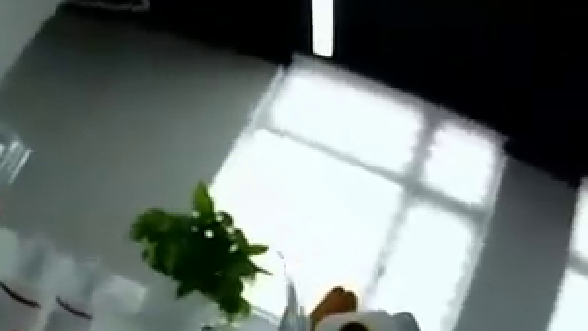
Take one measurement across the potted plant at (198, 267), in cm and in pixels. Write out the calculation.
Real size ≈ 32.4 cm
Edges: (171, 213), (226, 323)
Apparent size = sqrt((226 - 171)^2 + (323 - 213)^2) = 123 px
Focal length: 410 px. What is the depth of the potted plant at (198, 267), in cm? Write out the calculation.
Distance from the camera = focal length * real size / apparent size = 410 * 32.4 / 123 = 108.0 cm
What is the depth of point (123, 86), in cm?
303.7
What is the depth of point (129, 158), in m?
2.807
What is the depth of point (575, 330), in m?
2.138
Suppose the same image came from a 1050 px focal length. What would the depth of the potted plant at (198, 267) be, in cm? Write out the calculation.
Distance from the camera = focal length * real size / apparent size = 1050 * 32.4 / 123 = 276.6 cm
